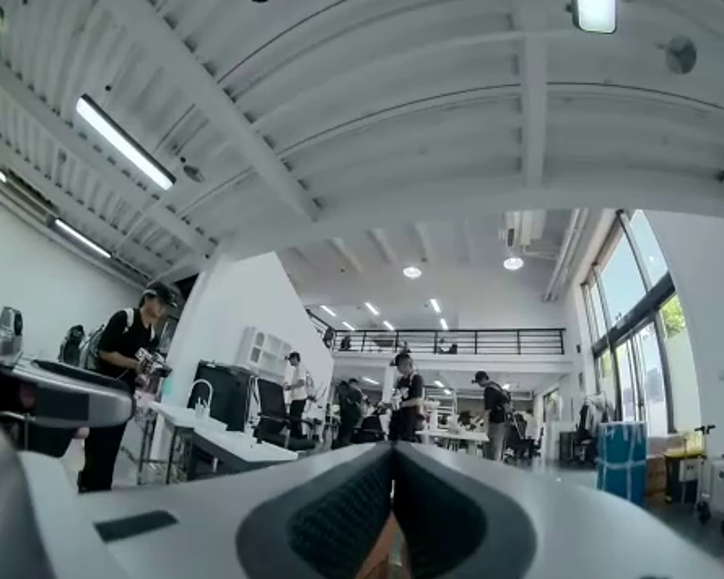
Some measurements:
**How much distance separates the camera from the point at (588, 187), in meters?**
1.328

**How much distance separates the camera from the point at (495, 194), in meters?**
1.662

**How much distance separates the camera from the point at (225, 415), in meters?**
2.408

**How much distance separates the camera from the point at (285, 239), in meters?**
2.652

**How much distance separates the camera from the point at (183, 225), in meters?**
3.049

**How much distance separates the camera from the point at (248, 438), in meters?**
1.689

